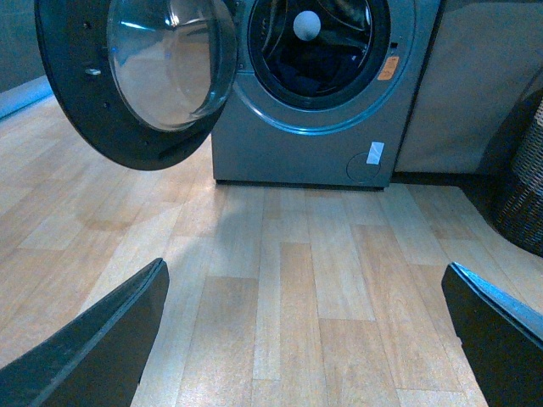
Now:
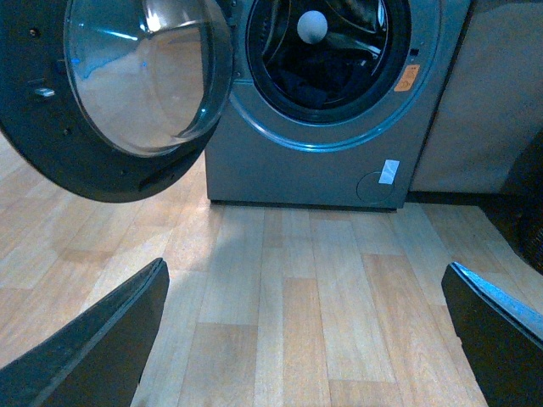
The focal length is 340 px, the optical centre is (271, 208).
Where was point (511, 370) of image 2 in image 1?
on the gripper
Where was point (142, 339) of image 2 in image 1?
on the gripper
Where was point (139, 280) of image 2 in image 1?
on the gripper
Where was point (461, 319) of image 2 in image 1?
on the gripper
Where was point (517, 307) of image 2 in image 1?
on the gripper
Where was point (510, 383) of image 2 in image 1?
on the gripper
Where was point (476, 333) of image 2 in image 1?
on the gripper
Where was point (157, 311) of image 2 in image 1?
on the gripper
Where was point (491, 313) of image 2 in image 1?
on the gripper
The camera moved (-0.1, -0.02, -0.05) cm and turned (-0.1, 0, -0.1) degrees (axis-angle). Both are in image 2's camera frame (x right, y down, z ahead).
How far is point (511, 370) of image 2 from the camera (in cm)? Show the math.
Same point in image 1: it moves with the camera, so can't triangulate
Depth by eye ≈ 7.7 cm
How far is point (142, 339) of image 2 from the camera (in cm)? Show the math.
Same point in image 1: it moves with the camera, so can't triangulate
Depth by eye ≈ 8.7 cm
